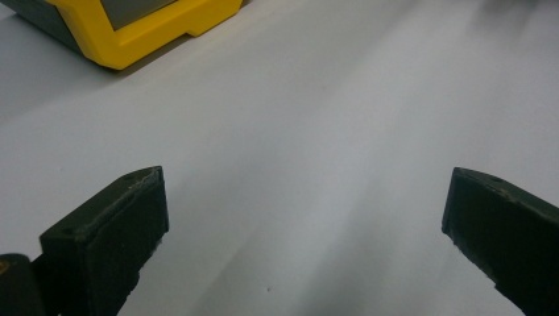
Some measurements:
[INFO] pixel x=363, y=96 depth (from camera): 8 inches
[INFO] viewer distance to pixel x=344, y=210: 6 inches
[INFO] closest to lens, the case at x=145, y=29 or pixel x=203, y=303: pixel x=203, y=303
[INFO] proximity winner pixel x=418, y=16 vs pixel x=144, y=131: pixel x=144, y=131
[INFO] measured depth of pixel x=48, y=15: 7 inches
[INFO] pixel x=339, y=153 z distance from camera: 7 inches
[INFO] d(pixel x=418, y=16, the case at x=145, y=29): 9 inches
